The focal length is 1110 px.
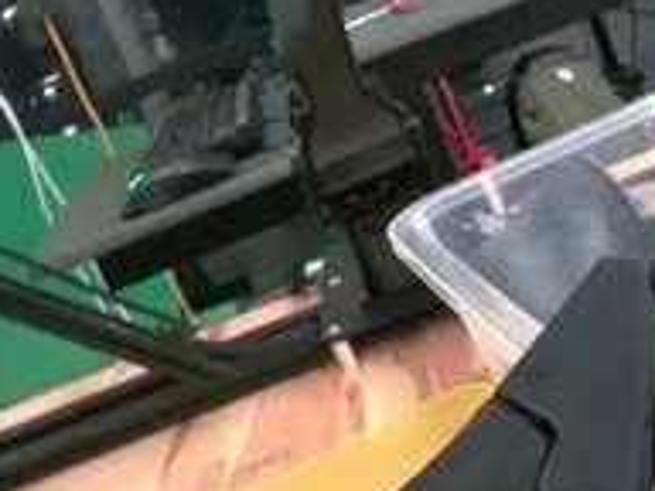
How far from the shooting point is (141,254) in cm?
112.4

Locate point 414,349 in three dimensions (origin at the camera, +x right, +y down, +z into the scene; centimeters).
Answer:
(6.1, 6.8, 74.6)

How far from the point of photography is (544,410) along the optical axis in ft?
0.237

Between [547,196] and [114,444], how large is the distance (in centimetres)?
49.4

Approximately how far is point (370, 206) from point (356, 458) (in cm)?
26.3

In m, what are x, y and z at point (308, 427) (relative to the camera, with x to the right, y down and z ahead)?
(-0.007, 0.110, 0.705)

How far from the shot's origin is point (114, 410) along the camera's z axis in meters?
0.847

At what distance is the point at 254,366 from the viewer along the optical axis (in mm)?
815

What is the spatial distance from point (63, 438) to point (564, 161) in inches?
20.84

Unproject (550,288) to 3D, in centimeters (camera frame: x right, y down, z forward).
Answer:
(8.4, 1.6, 41.0)

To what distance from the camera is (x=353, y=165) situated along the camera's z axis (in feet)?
2.424

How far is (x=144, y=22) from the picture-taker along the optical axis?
11.628 feet

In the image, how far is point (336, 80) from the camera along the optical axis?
713 mm

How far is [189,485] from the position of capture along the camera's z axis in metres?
0.708

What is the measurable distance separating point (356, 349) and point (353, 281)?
6.2 centimetres

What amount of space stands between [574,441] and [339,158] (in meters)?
0.670

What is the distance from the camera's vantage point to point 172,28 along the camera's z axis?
3.547 m
